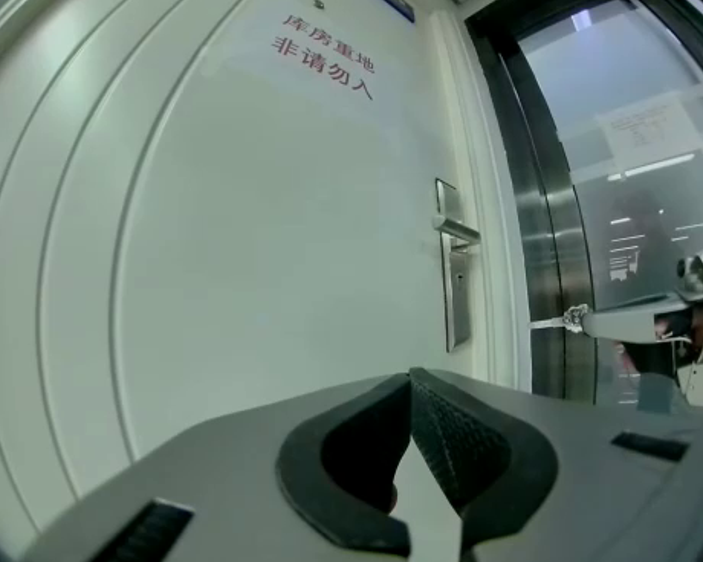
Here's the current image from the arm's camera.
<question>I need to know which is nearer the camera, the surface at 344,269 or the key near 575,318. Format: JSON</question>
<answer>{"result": "key near 575,318"}</answer>
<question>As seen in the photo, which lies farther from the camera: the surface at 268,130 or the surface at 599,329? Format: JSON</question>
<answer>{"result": "surface at 268,130"}</answer>
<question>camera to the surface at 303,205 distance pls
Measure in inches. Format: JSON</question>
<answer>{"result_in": 10.6}</answer>
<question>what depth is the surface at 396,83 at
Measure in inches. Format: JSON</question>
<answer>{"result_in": 15.1}</answer>
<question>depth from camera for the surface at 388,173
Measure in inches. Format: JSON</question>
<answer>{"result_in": 13.7}</answer>
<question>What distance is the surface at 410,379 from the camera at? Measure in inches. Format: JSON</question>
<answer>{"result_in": 3.9}</answer>
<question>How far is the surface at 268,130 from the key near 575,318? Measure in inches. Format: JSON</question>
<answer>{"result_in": 16.2}</answer>
